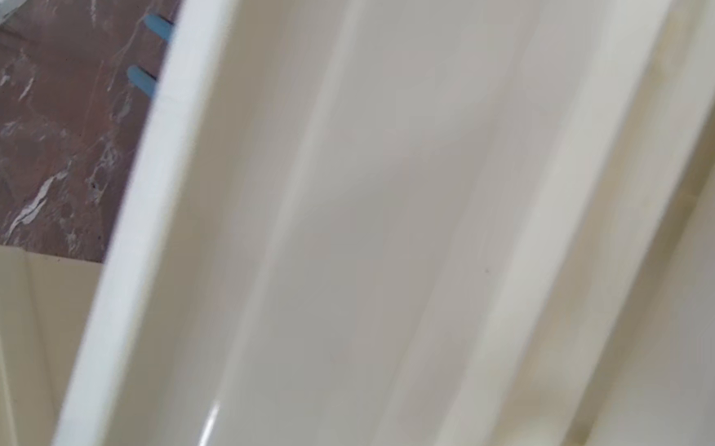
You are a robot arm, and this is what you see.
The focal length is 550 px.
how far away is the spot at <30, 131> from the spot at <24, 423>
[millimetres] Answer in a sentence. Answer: My estimate is 317 millimeters.
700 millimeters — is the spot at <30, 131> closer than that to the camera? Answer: yes
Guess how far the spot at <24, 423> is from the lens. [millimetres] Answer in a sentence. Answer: The spot at <24, 423> sits about 300 millimeters away.
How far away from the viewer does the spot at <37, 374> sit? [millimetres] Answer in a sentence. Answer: That's 320 millimeters.
